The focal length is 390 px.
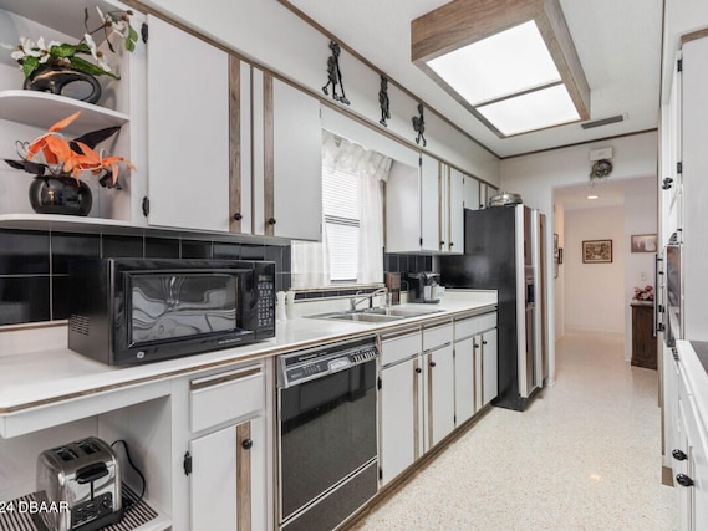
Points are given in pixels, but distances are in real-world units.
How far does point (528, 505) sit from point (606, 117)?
3.34 metres

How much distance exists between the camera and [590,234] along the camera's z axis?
24.2ft

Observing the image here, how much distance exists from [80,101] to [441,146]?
275 cm

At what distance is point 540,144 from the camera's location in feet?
13.9

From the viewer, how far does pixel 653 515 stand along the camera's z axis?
1.95 meters

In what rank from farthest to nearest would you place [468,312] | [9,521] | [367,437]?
[468,312], [367,437], [9,521]

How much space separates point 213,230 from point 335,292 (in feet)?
4.17

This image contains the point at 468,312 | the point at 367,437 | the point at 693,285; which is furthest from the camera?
the point at 468,312

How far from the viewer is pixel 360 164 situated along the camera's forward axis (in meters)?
3.00

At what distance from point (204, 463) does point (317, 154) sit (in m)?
1.57

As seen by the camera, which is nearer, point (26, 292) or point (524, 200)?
point (26, 292)

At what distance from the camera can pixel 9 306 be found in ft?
4.69

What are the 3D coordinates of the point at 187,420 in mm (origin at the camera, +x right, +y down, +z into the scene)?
(-540, 505, 1286)

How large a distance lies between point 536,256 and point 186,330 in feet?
11.3

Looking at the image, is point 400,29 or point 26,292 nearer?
point 26,292

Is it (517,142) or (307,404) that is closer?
(307,404)

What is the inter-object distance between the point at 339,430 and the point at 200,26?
187 cm

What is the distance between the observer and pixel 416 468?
2.45 m

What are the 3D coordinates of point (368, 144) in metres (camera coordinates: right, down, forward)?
(0.10, -0.82, 2.65)

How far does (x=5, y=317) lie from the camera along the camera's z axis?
56.0 inches

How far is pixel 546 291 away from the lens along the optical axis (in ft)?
13.9

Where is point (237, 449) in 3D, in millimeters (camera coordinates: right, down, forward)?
(-418, 661, 1415)

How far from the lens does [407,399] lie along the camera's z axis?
7.57 feet
